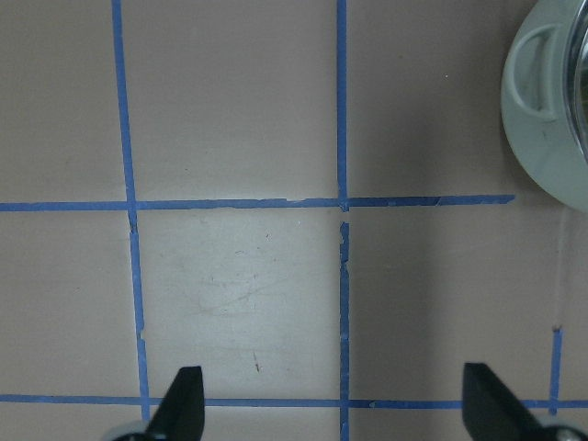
Which way should the end effector shift to line up with the pot located at (537, 77), left or right? Tell me briefly.

right

how far till the fingertips are even with the pot located at (537, 77)
[millimetres] Answer in a sentence.

The pot located at (537, 77) is 196 millimeters ahead.

